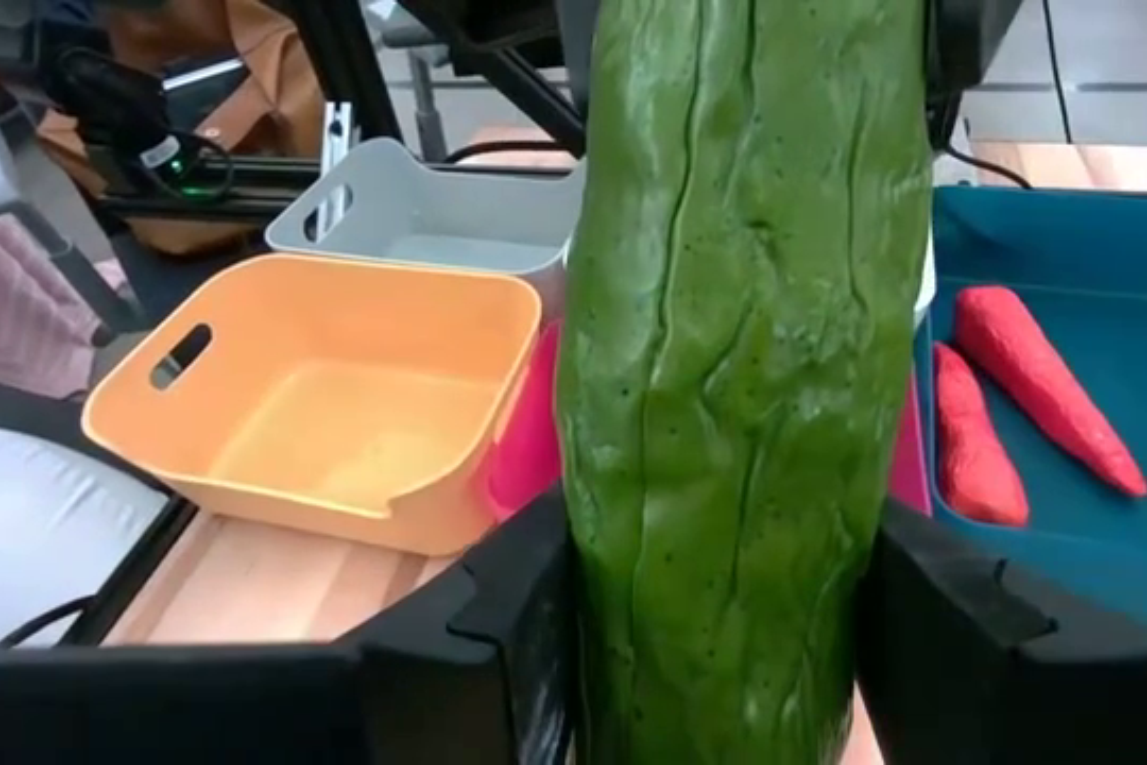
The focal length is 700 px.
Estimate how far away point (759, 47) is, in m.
0.071
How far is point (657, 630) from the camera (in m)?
0.078
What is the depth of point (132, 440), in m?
0.345
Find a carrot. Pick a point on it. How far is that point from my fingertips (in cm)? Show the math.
Where the fingertips would meet: pixel (709, 505), depth ≈ 10.9 cm
Carrot: pixel (999, 332), depth ≈ 39.3 cm
Ahead = object depth − fingertip depth = 39.3 − 10.9 = 28.4 cm
Right of the fingertips ≈ 19.2 cm
Down from the fingertips ≈ -4.9 cm
Total distance = √(ahead² + right² + down²) = √(28.4² + 19.2² + (-4.9)²) = 34.6 cm
